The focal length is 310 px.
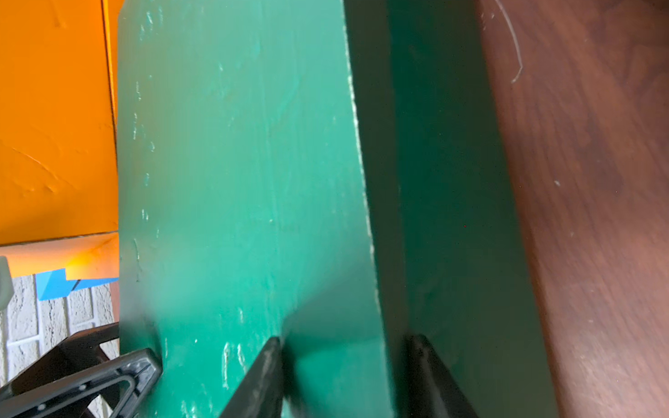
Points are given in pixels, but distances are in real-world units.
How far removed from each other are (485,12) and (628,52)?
0.07m

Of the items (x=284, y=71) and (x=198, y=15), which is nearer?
(x=284, y=71)

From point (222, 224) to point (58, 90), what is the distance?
27.8 cm

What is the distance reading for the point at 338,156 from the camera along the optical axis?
0.256ft

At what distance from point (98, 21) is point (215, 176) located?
29.4 centimetres

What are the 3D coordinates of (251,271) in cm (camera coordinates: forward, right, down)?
(11.3, -2.9, 2.0)

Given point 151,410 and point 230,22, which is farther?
point 151,410

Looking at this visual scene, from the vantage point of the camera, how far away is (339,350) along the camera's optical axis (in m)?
0.09

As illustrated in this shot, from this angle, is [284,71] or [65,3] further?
[65,3]

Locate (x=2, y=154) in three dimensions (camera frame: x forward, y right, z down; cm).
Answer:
(26.2, -26.9, -4.2)

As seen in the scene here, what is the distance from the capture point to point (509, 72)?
0.527ft

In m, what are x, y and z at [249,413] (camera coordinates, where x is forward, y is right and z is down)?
(0.072, -0.018, 0.042)

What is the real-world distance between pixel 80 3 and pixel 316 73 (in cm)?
35.1

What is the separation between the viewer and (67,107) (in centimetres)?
28.7

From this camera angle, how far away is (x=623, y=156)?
0.438 feet

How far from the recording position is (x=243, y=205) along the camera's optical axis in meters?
0.11

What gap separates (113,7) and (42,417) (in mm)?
317

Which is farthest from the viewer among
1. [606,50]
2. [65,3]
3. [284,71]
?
[65,3]

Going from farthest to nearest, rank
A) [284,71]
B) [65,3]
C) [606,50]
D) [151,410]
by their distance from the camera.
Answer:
1. [65,3]
2. [151,410]
3. [606,50]
4. [284,71]

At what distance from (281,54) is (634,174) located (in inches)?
6.39

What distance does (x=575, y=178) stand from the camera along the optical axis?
0.15 metres

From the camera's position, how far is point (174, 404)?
18.3 centimetres

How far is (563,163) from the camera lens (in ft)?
0.49
